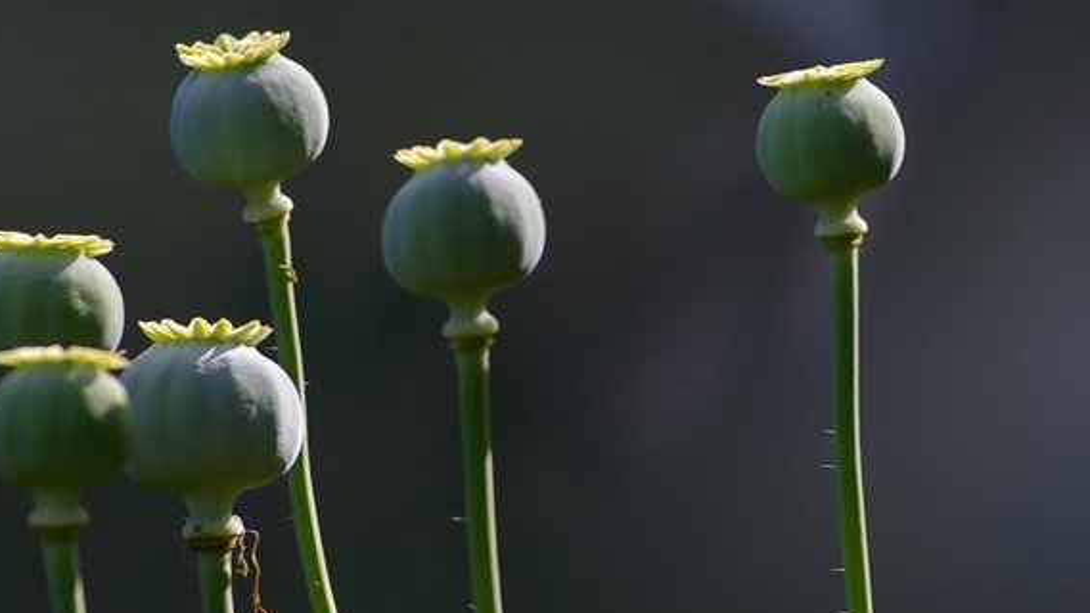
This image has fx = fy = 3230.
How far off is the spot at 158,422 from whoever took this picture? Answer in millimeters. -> 733
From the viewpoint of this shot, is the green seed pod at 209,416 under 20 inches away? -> no
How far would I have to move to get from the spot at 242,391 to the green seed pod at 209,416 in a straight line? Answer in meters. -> 0.010
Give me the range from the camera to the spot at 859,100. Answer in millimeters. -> 822
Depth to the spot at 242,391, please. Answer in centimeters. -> 74.2
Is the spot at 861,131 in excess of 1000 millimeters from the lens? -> no
